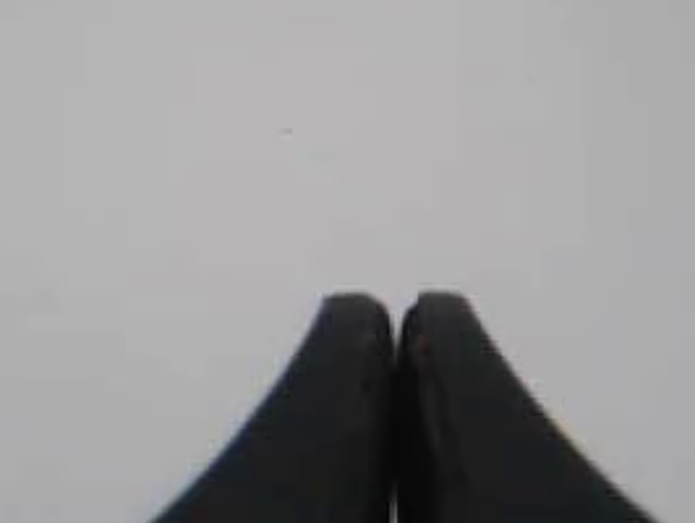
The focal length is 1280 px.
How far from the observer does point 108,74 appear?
0.496 m

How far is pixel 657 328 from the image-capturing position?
0.386 metres

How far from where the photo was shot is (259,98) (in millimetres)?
482

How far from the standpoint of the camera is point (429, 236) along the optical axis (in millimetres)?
419

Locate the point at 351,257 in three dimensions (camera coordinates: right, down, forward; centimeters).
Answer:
(0.1, -0.1, 41.2)

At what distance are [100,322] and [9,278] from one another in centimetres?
3.7

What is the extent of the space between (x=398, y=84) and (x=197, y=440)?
18.3cm

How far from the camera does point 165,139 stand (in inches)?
18.21

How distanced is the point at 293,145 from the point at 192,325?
9.5 centimetres

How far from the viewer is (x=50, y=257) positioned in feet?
1.359

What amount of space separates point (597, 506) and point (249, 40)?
1.467 ft

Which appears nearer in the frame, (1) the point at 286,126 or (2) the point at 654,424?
(2) the point at 654,424

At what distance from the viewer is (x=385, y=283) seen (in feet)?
1.320

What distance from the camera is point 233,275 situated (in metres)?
0.407

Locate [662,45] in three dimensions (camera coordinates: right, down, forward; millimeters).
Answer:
(126, -86, 506)

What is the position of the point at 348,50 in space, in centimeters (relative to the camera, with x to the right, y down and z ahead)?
(0.0, -8.4, 50.7)

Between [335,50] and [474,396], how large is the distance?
421mm

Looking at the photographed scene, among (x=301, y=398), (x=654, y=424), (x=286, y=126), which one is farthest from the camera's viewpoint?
(x=286, y=126)

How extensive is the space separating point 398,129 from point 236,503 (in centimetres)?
38.8

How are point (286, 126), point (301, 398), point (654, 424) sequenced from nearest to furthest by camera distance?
point (301, 398) → point (654, 424) → point (286, 126)

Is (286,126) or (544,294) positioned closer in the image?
(544,294)

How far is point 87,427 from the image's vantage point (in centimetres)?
36.1
